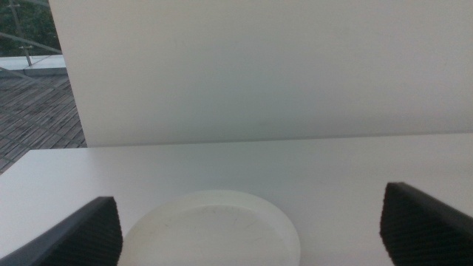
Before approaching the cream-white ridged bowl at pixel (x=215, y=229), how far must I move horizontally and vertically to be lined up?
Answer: Left 29 millimeters and down 175 millimeters
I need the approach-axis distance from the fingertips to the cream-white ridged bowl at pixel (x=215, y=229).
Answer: 217 millimeters
